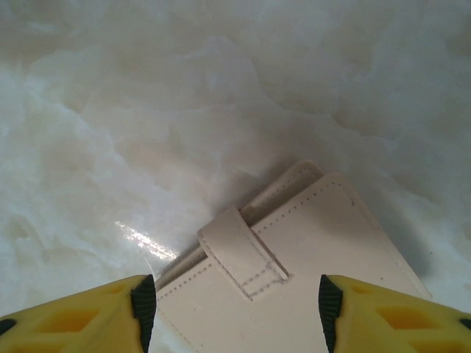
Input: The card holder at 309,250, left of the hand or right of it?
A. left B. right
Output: B
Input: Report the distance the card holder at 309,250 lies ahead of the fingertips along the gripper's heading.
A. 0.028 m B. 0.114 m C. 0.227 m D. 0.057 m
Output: A
